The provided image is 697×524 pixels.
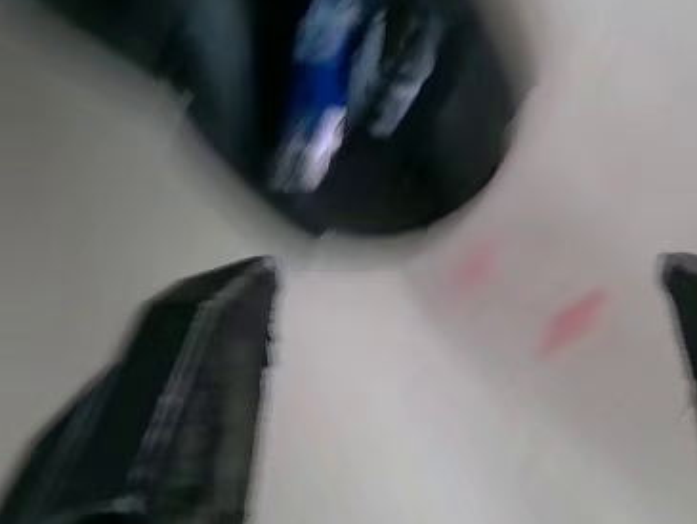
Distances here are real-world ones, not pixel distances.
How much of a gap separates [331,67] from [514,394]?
63 millimetres

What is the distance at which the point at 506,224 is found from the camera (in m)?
0.132

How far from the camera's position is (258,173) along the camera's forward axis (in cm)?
13.1

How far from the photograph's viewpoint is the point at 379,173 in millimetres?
128

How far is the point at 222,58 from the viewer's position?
0.124 meters

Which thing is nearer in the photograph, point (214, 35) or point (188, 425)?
point (188, 425)

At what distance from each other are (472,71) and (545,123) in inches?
0.77

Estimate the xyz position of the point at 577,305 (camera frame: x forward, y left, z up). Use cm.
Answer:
(12.7, -3.9, -0.7)

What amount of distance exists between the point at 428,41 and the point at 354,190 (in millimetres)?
28

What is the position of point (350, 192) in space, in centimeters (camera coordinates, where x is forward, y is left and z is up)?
(13.0, 0.0, 1.2)

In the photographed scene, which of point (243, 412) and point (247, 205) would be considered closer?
point (243, 412)

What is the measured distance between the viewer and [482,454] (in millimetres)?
125

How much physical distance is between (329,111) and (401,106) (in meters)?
0.012

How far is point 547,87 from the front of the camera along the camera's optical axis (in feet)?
0.435

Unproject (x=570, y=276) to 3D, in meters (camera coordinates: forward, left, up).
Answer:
(0.128, -0.038, -0.002)

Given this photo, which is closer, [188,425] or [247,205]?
[188,425]

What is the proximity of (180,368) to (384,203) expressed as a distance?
0.069m

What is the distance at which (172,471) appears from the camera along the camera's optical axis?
0.063 meters

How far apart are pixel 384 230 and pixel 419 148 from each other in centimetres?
1.7

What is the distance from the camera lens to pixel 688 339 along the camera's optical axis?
0.307 ft

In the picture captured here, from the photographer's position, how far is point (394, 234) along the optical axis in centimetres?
13.5
